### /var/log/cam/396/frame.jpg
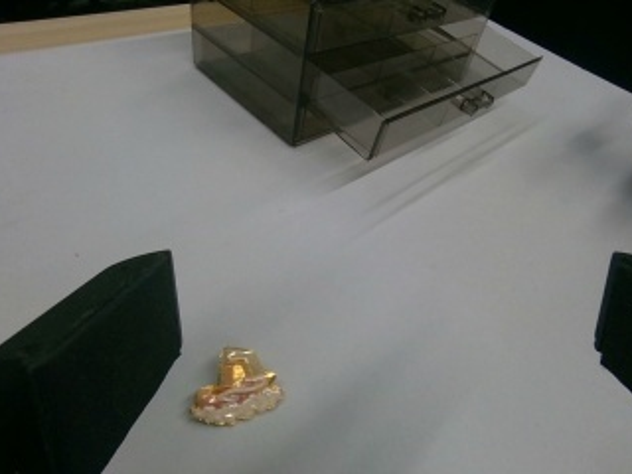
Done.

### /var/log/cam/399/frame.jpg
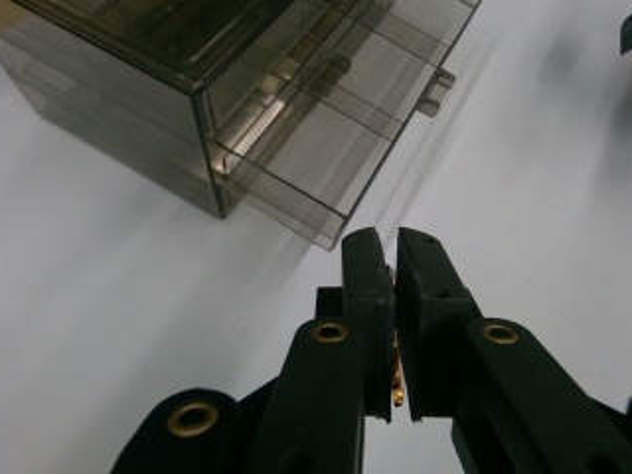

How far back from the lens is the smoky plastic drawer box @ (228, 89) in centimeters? 17.8 cm.
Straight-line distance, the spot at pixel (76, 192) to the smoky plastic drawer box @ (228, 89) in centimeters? 13.0 cm.
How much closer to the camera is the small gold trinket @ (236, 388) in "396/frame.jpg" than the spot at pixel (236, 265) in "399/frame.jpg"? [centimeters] 5.0 cm.
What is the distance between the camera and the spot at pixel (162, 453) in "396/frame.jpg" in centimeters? 18.0 cm.
